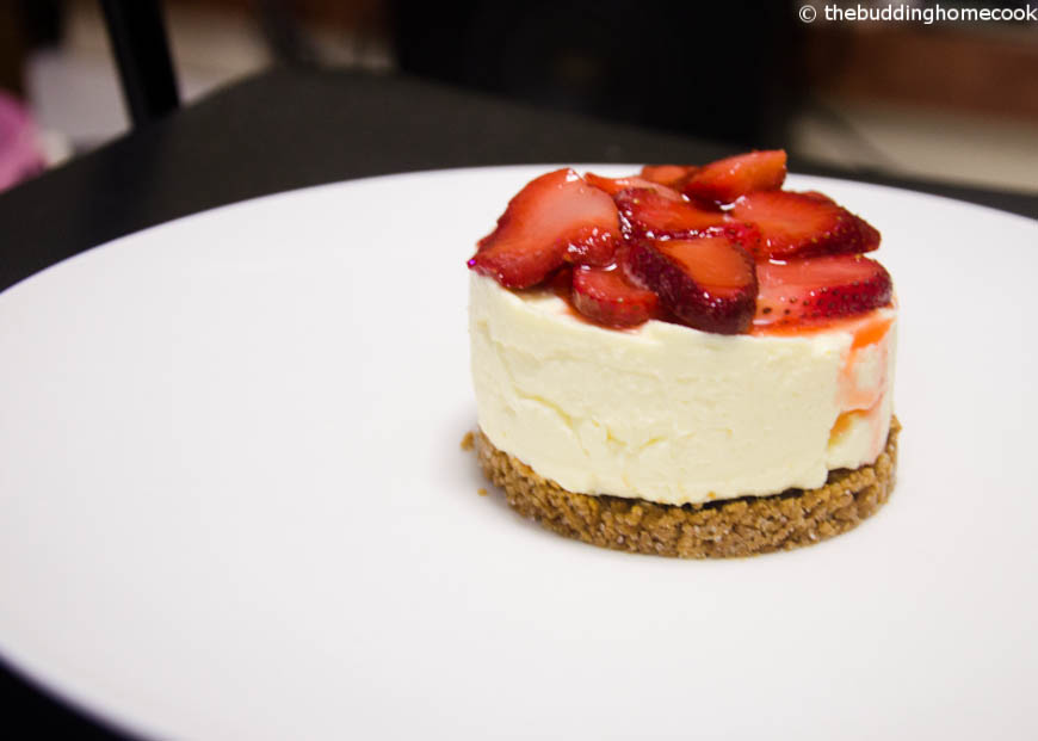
I'd like to know which is nearer the camera: the spot at pixel (380, 223) or the red strawberry slice at (549, 230). Answer in a sentence.

Depth-wise, of the spot at pixel (380, 223) and the red strawberry slice at (549, 230), the nearer is the red strawberry slice at (549, 230).

Not the pixel distance, the real one: how far is the pale yellow cheesecake body at (677, 397) from the red strawberry slice at (549, 230) in meters? Answer in a sentence.

distance from the pale yellow cheesecake body at (677, 397) to the red strawberry slice at (549, 230) is roughly 0.040m

distance from camera to the graham cracker crust at (699, 522) in meters? Answer in a sentence.

The camera's distance to the graham cracker crust at (699, 522) comes out to 0.324m.

What distance separates the strawberry topping at (687, 247) from the camera in meters? Answer in a sentence.

The camera is separated from the strawberry topping at (687, 247) by 0.316m.

How far would I have to move to get from the spot at pixel (357, 420) to the sliced strawberry at (803, 224) in a straight line in meters? Answer in a sentence.

As the crow flies, the spot at pixel (357, 420) to the sliced strawberry at (803, 224) is 0.098m.

What is the distance between the camera and the mini cheesecake in meters? Answer in a sentence.

Looking through the camera, the mini cheesecake is about 0.312m away.

Along the viewing direction, how far away is the pale yellow cheesecake body in meters? Answer in a sentence.

The range from the camera to the pale yellow cheesecake body is 0.317m.

